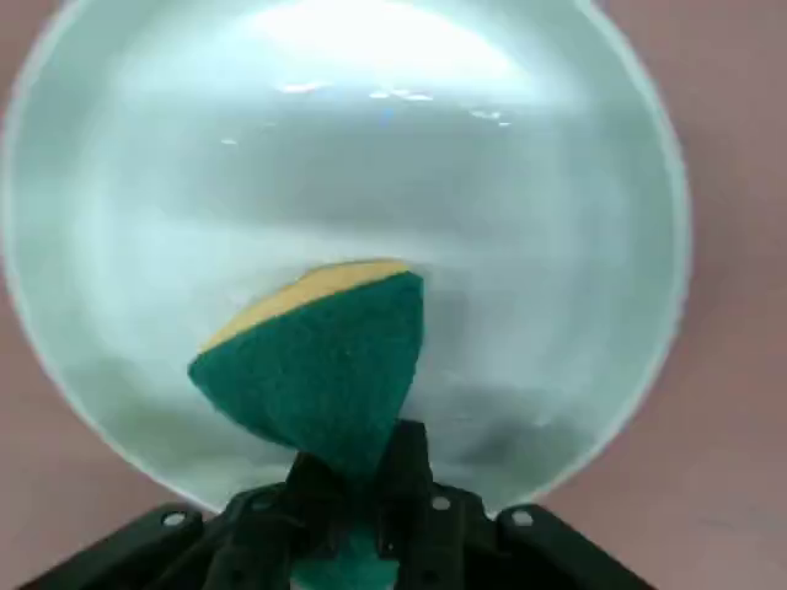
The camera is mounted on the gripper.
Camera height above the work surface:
14 cm
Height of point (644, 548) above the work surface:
0 cm
